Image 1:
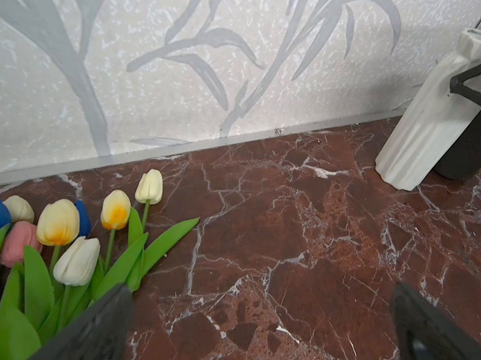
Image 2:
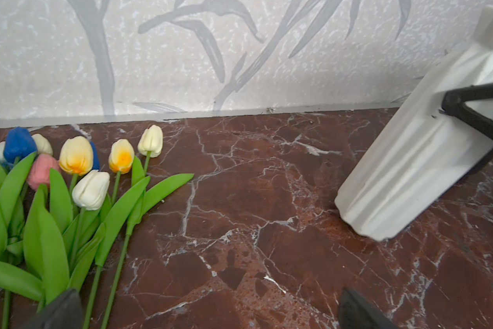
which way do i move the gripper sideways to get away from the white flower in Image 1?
right
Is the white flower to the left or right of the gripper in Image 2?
left
